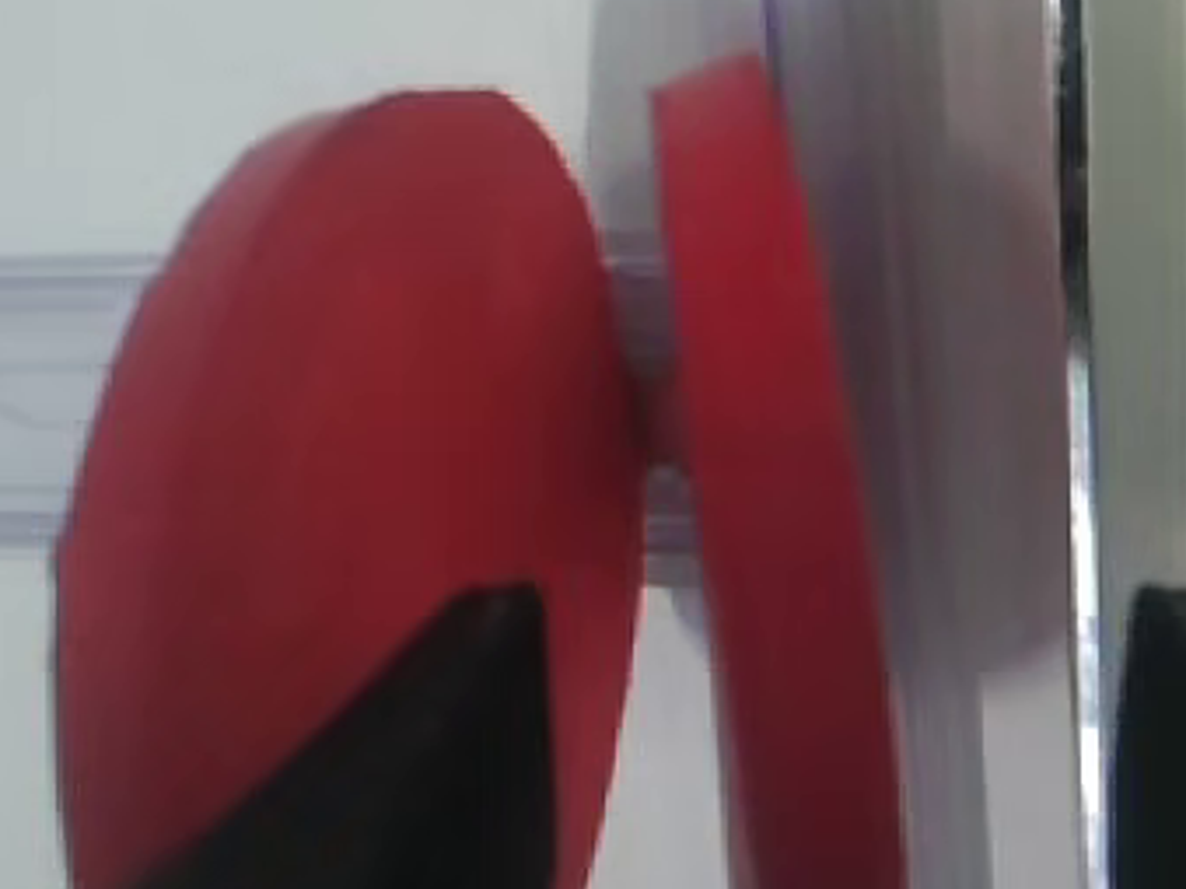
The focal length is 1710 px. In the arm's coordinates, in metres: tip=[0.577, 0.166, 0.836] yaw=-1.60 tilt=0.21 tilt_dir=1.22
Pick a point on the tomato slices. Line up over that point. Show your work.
Tomato slices: pixel (743, 649)
Where the gripper would land: (833, 653)
Offset right in the picture ≈ -0.001 m
Offset up in the picture ≈ 0.012 m
Picture right, in the arm's axes = (cos(yaw), sin(yaw)) = (cos(-1.60), sin(-1.60)) = (-0.029, -1.000)
Picture up, in the arm's axes = (-sin(yaw), cos(yaw)) = (1.000, -0.029)
Move = offset right × picture right + offset up × picture up = -0.001 × (-0.029, -1.000) + 0.012 × (1.000, -0.029) = (0.012, 0.001) m
New position = tip + move = (0.577, 0.166) + (0.012, 0.001) = (0.589, 0.167) m
Length of the move = √(0.012² + 0.001²) = 0.012 m
Already lined up (within 0.02 m)? 0.012 < 0.02, so yes
